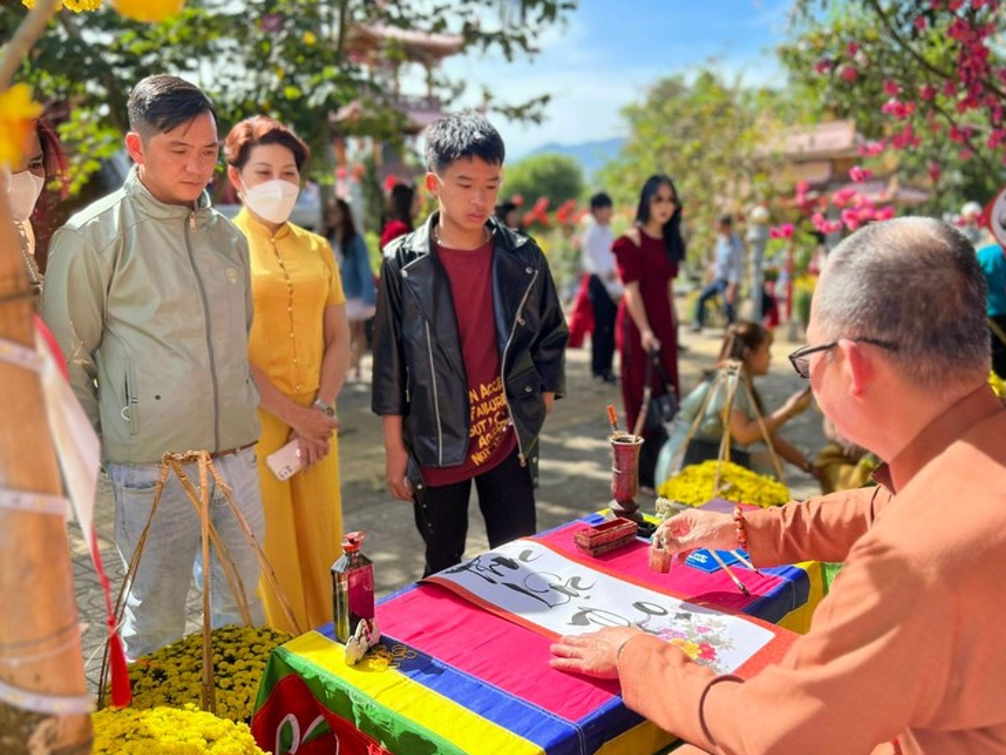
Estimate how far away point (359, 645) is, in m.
2.051
